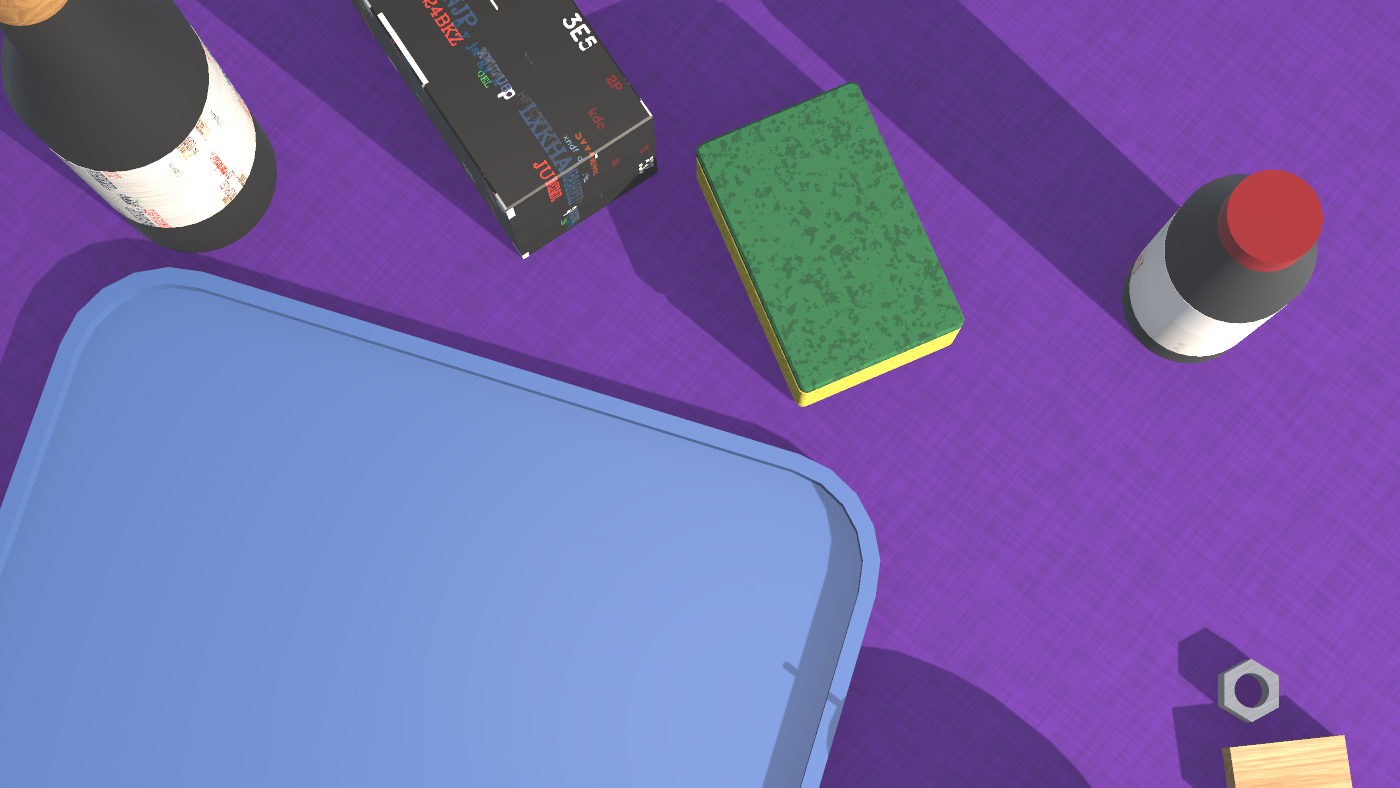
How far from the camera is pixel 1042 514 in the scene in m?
0.805

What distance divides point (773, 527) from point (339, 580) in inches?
6.21

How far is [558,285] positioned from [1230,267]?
24.8cm

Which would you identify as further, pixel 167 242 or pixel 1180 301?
pixel 167 242

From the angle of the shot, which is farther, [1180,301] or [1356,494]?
[1356,494]

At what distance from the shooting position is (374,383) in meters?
0.810

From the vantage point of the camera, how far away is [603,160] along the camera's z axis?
0.765m

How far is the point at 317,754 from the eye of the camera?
0.788 m

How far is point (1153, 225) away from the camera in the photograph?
2.698ft

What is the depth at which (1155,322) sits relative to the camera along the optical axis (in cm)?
78.3

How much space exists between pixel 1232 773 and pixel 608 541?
236 millimetres

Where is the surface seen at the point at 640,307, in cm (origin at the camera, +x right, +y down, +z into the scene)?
(-2.2, -3.2, 81.7)

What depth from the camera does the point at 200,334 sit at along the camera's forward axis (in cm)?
81.3

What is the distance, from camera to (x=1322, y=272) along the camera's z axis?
81.9 centimetres

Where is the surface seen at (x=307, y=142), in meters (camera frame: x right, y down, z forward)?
(-0.147, -0.094, 0.828)

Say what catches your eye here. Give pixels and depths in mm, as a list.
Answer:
- nut [1265, 682]: 786 mm

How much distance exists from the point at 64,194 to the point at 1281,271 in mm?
440
